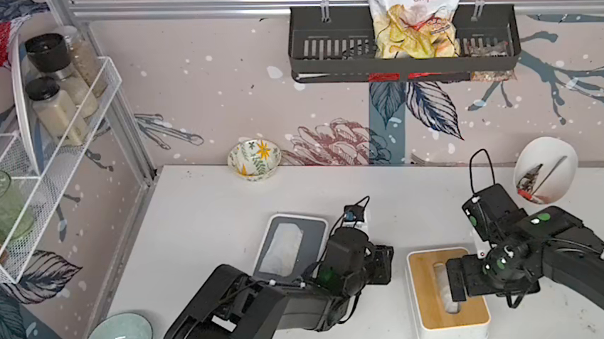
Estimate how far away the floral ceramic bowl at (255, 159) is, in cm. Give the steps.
True size ≈ 12.9 cm
Endpoints: (227, 159), (283, 159)
Size in the image = 283 − 227 = 56 px
Focal length ≈ 520 px
Distance = focal length × true size / size in the image = 520 × 12.9 / 56 = 119.8 cm
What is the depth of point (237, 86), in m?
1.114
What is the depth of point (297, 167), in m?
1.258
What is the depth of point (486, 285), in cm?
78.1
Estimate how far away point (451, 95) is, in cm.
115.6
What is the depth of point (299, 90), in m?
1.130
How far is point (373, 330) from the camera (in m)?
0.961
